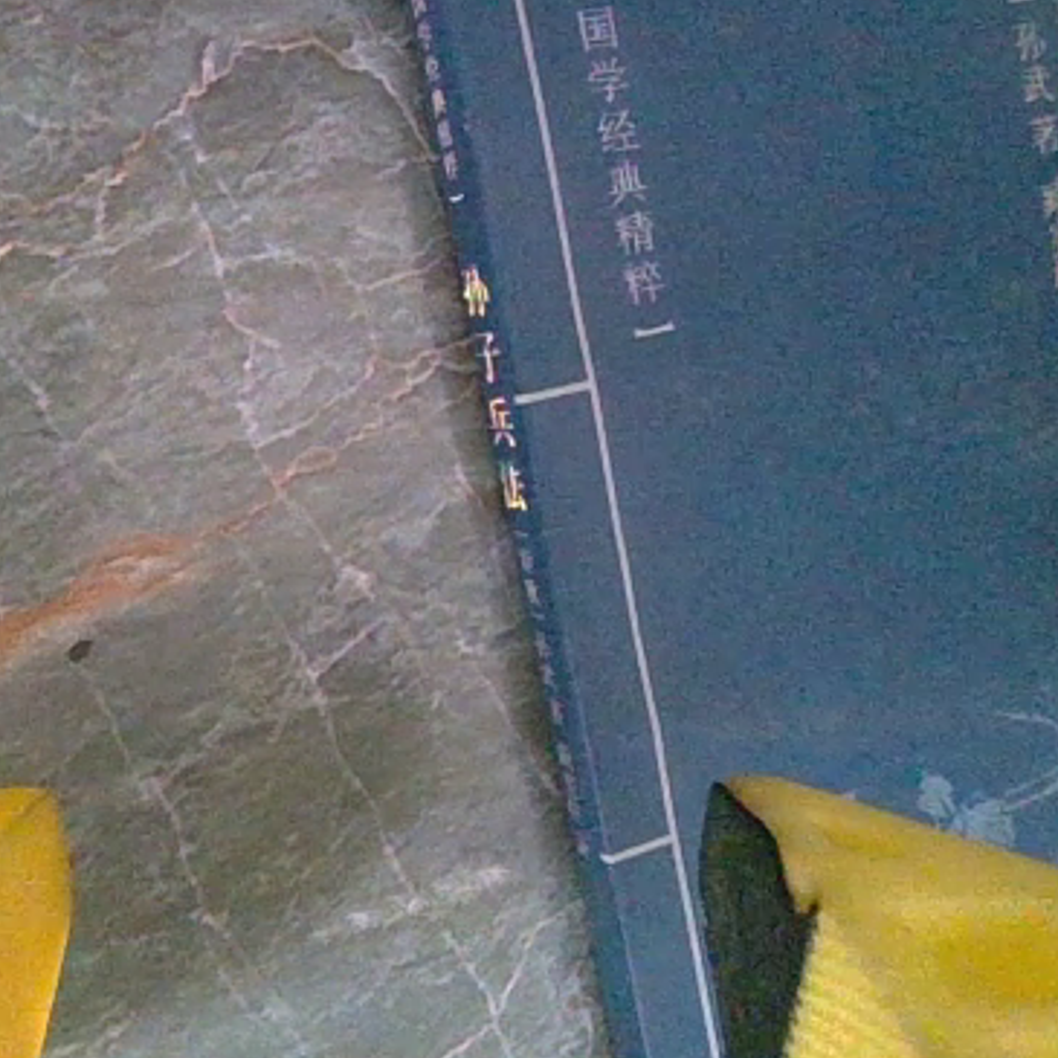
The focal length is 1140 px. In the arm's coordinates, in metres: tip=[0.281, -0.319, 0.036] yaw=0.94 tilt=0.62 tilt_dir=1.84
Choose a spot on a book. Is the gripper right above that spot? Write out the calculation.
Book: at (868, 91)
Spot straight below the gripper: (294, 771)
Error right in the picture ≈ 0.065 m
Error up in the picture ≈ 0.072 m
Picture right, in the arm's axes = (cos(yaw), sin(yaw)) = (cos(0.94), sin(0.94)) = (0.590, 0.808)
Picture up, in the arm's axes = (-sin(yaw), cos(yaw)) = (-0.808, 0.590)
Move = error right * picture right + error up * picture up = 0.065 * (0.590, 0.808) + 0.072 * (-0.808, 0.590) = (-0.020, 0.095) m
Goal = tip + move = (0.281, -0.319) + (-0.020, 0.095) = (0.261, -0.224) m
Distance to move = sqrt((-0.020)^2 + 0.095^2) = 0.097 m
Lined up (within 0.02 m)? 0.097 >= 0.02, so no
